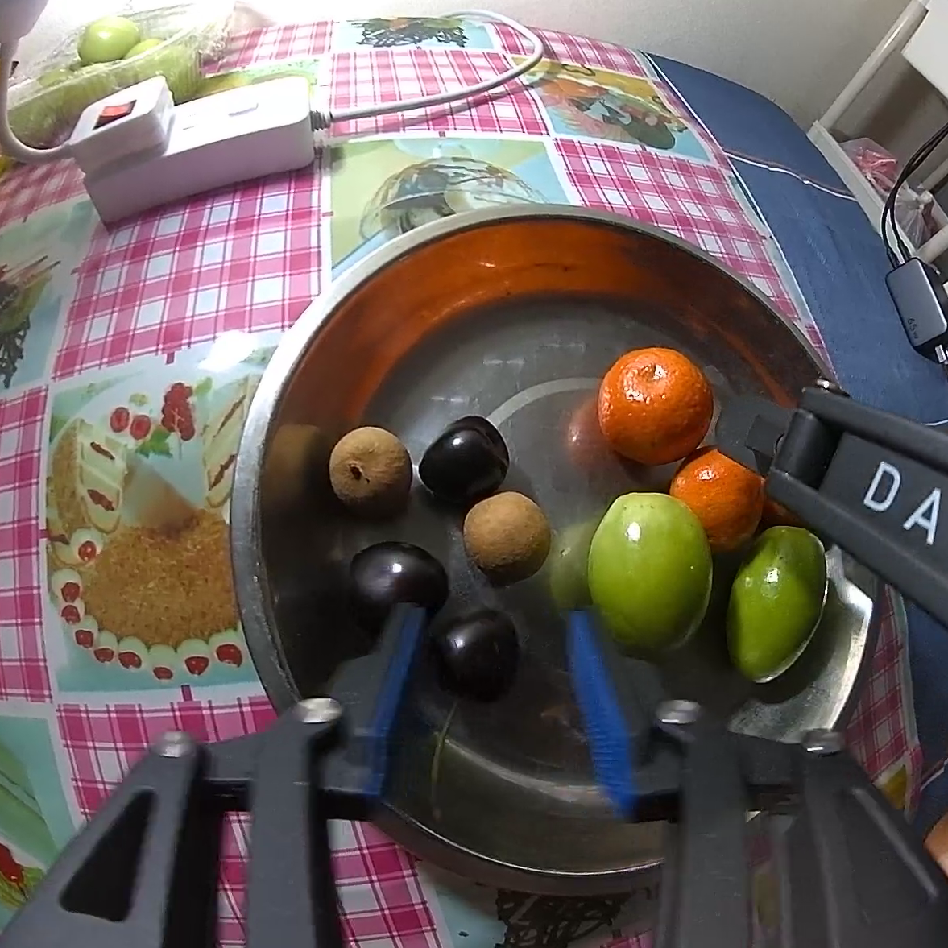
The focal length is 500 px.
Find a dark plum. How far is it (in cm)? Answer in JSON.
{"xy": [477, 654], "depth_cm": 12.4}
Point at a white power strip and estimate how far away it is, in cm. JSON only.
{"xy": [203, 138], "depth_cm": 14.8}
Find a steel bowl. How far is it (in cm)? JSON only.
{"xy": [247, 501], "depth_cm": 11.4}
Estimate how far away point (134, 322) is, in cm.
15.1
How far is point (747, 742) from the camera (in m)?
0.068
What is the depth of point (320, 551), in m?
0.134
